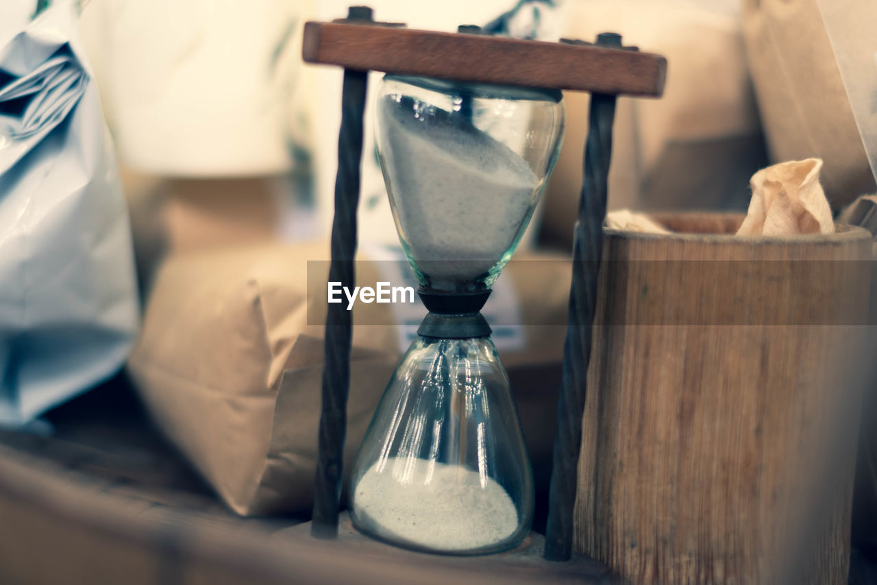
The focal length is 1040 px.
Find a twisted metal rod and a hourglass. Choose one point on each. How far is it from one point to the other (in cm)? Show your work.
Twisted metal rod: pixel (579, 319), depth ~ 31.4 cm
Hourglass: pixel (456, 255), depth ~ 31.4 cm
Gap in the image plane ~ 4.2 cm
Depth gap = 31.4 - 31.4 = 0.0 cm
Straight-line distance = sqrt(gap in the image plane**2 + depth gap**2) = sqrt(4.2**2 + 0.0**2) = 4.2 cm
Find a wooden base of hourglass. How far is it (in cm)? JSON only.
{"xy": [443, 565], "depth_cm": 28.9}
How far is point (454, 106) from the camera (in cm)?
30.4
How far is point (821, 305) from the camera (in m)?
0.32
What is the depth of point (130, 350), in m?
0.44
